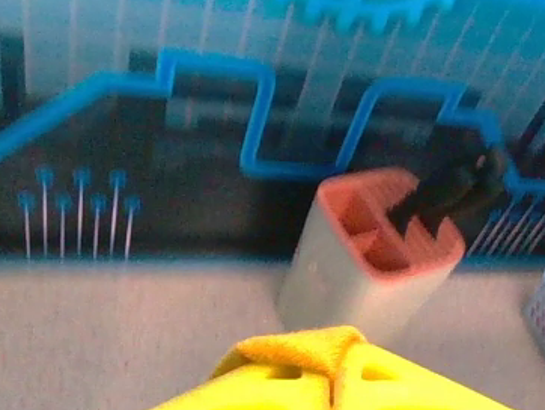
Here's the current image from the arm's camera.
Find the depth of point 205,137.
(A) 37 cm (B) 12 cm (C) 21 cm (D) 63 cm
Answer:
D
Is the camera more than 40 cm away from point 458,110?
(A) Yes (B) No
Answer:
A
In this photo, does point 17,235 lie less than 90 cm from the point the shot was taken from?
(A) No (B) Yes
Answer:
B
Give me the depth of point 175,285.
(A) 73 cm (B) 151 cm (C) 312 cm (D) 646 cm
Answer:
A
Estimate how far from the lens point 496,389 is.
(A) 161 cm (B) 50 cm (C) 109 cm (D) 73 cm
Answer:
D
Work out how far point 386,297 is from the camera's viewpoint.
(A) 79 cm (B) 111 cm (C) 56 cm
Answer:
C
